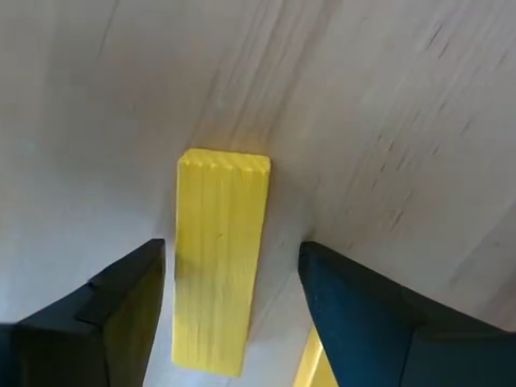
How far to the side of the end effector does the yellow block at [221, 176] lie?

0.007m to the left

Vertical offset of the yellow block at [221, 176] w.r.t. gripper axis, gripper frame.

0.030m up

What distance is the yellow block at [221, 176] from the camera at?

around 0.086m

